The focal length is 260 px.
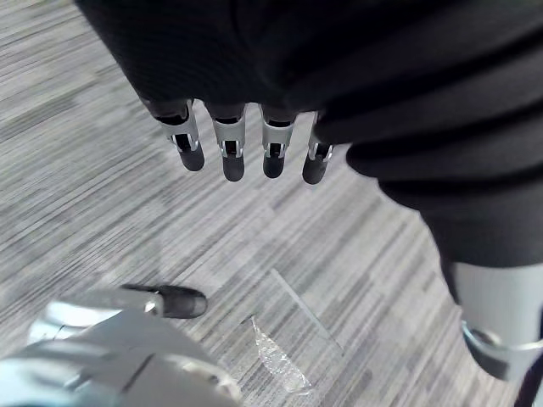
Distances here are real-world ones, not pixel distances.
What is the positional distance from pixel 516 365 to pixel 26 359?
1.047ft

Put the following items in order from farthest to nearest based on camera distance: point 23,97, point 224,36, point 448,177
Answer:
point 23,97 → point 448,177 → point 224,36

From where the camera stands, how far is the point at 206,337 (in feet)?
1.858

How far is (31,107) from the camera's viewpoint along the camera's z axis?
1.769ft

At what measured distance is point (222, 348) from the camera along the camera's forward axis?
0.573 metres

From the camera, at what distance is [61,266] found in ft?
1.650

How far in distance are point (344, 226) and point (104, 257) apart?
602 millimetres

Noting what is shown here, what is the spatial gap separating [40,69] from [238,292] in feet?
2.177

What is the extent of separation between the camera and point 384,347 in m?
0.725

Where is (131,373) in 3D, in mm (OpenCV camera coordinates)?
(-106, 117, 185)

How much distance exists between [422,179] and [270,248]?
22.60 inches

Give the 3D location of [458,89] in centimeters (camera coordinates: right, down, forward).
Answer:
(5.3, -3.6, 7.5)

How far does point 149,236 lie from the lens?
0.566 meters

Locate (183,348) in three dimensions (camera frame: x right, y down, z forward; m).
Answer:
(-0.085, 0.123, 0.229)

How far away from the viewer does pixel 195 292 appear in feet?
1.849

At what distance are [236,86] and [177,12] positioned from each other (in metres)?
0.031

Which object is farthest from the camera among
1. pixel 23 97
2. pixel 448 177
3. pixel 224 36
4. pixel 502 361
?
pixel 23 97

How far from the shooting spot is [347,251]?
0.744 meters

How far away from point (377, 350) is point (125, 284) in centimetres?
66.6

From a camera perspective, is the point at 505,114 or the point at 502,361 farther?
the point at 502,361

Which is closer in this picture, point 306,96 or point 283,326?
point 306,96

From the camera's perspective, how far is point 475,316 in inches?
5.91

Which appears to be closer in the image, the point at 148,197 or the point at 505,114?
the point at 505,114
